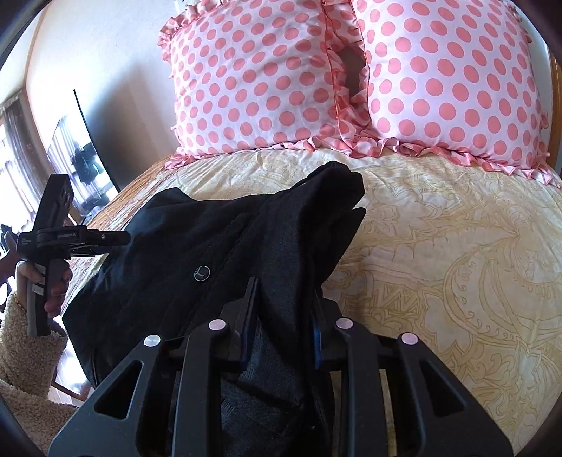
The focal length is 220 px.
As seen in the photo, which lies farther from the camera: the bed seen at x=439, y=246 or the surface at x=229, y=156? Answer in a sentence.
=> Between the surface at x=229, y=156 and the bed seen at x=439, y=246, the one that lies farther from the camera is the surface at x=229, y=156.
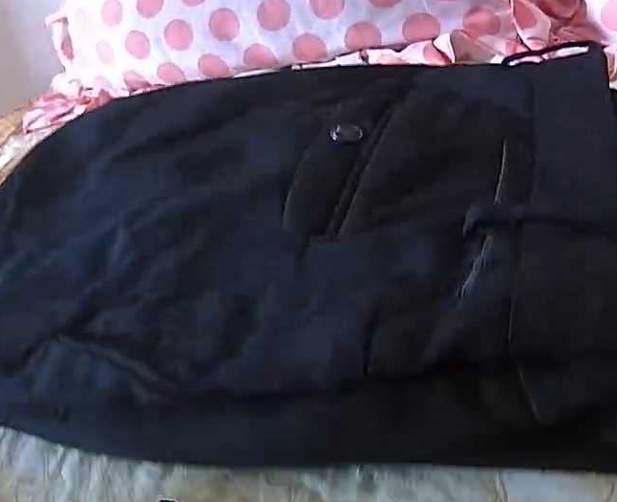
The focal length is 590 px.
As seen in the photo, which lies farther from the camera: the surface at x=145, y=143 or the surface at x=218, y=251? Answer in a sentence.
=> Between the surface at x=218, y=251 and the surface at x=145, y=143, the one that lies farther from the camera is the surface at x=145, y=143.
